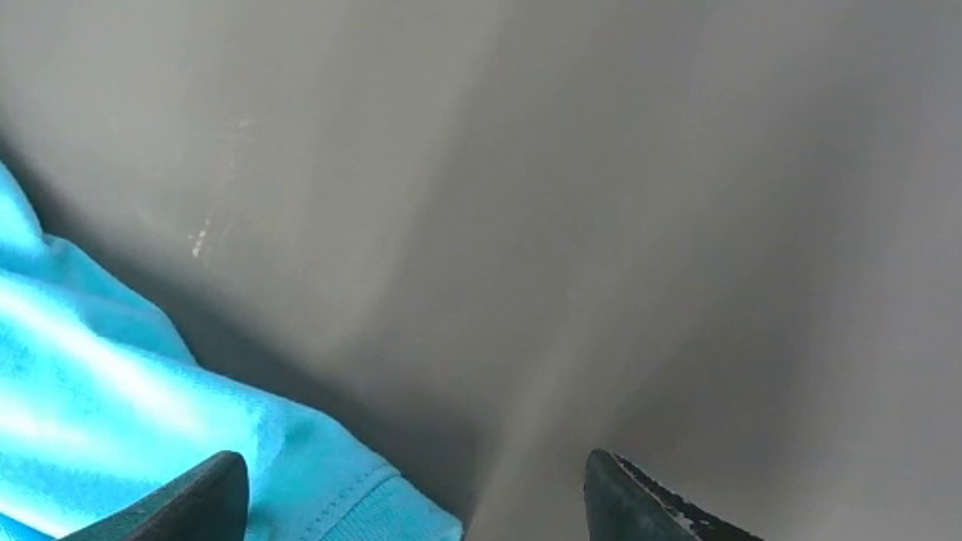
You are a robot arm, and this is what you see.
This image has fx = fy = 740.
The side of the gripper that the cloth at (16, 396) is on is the left.
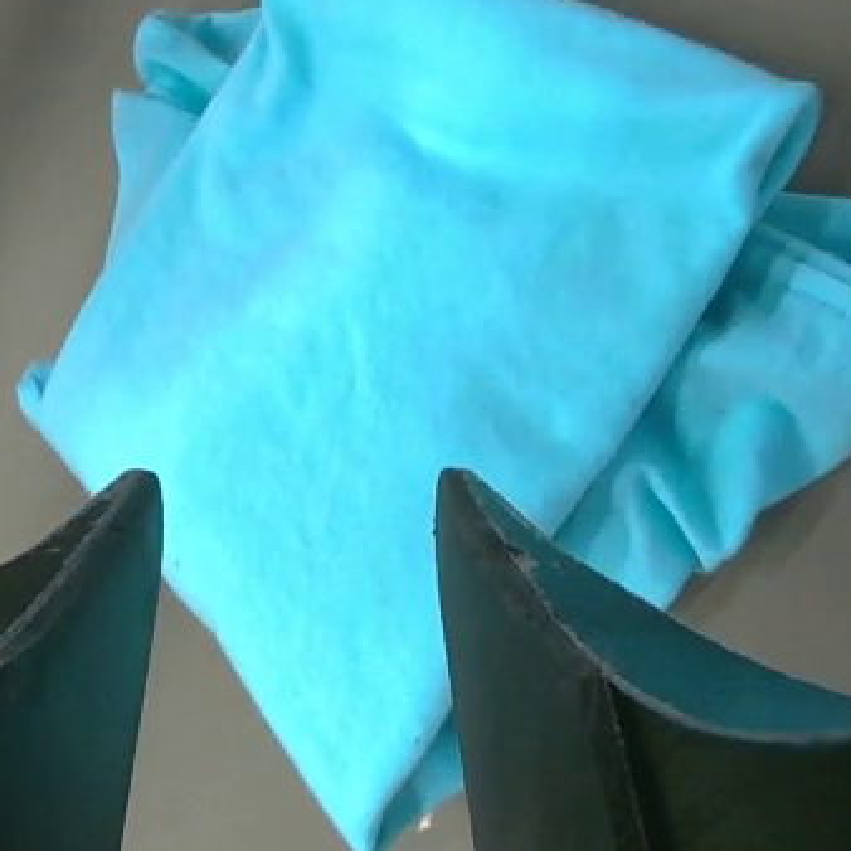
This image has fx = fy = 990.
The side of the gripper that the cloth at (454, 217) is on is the right.
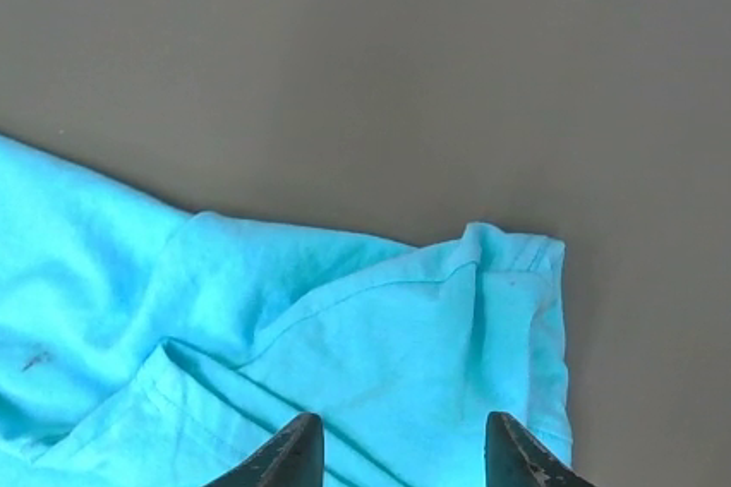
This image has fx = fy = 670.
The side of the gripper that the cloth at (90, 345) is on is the left.
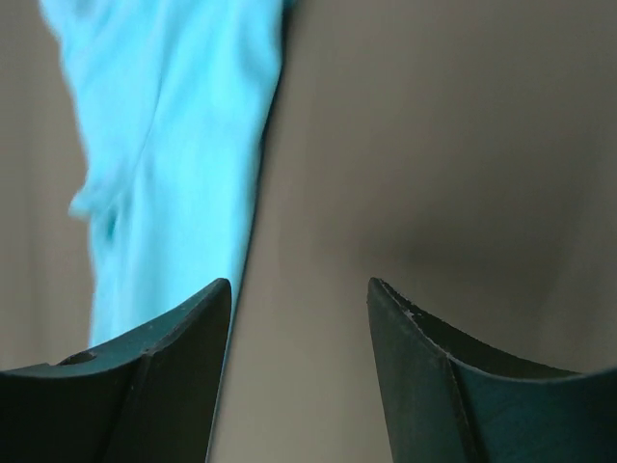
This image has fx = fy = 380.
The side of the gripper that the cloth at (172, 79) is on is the left.
